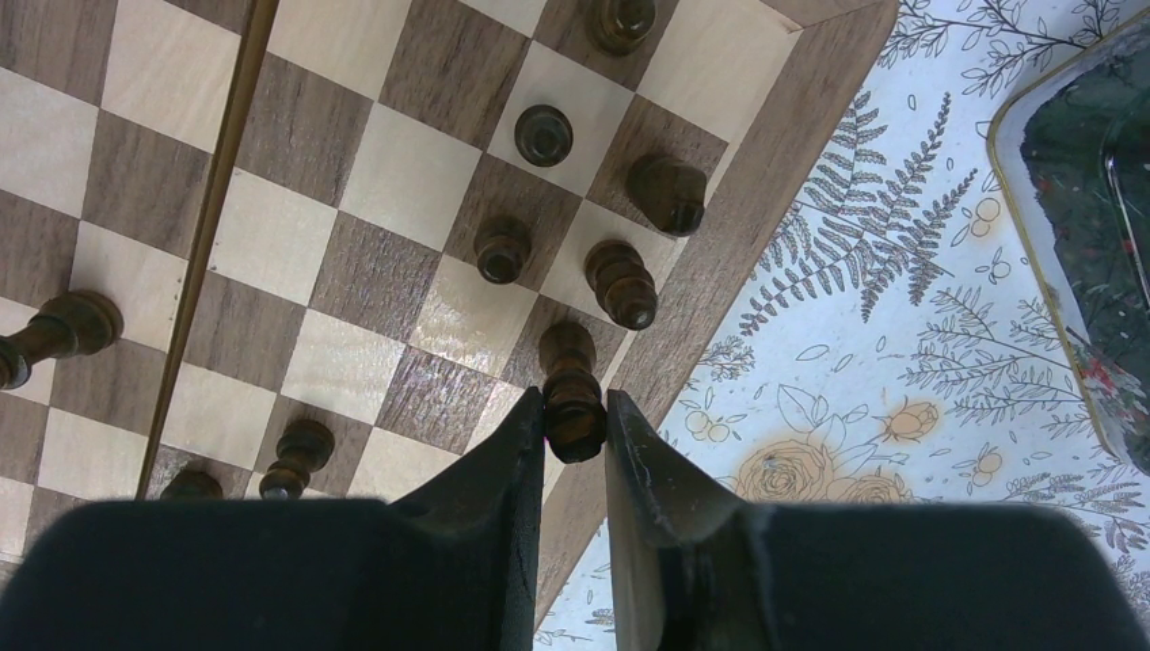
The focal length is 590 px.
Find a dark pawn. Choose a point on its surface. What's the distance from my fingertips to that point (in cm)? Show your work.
Where the fingertips would meet: pixel (577, 404), depth ≈ 14.9 cm
Dark pawn: pixel (73, 328), depth ≈ 15.1 cm
Ahead = object depth - fingertip depth = 15.1 - 14.9 = 0.2 cm
Right of the fingertips ≈ -13.1 cm
Down from the fingertips ≈ -1.9 cm
Distance = sqrt(ahead^2 + right^2 + down^2) = sqrt(0.2^2 + (-13.1)^2 + (-1.9)^2) = 13.2 cm
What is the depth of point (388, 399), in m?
0.182
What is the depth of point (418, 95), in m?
0.150
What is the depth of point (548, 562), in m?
0.212
